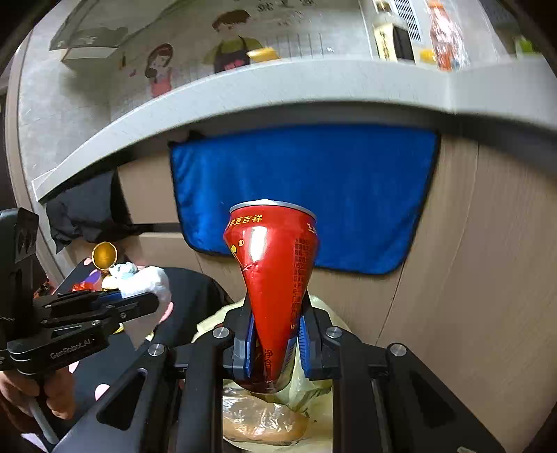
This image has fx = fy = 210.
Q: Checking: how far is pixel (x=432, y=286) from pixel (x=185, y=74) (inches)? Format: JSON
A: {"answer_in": 44}
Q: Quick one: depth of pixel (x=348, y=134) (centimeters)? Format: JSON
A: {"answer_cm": 22}
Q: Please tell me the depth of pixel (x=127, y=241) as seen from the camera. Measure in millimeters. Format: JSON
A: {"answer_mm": 422}
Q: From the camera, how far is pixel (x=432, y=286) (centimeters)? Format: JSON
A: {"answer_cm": 26}
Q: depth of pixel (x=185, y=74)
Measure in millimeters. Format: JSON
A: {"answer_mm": 680}
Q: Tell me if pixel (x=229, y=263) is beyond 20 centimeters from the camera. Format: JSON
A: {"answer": true}
